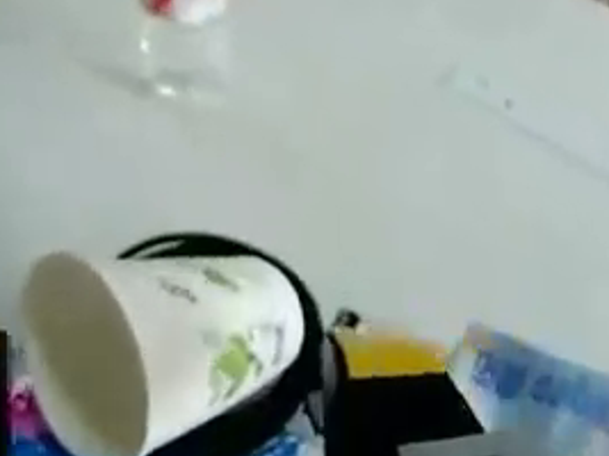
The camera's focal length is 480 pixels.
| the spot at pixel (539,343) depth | 0.233 m |
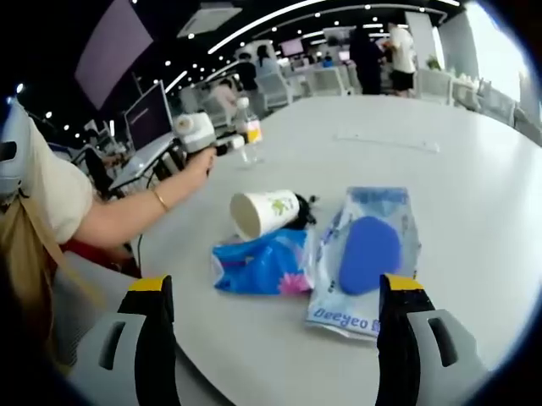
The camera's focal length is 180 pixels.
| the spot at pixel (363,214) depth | 0.232 m |
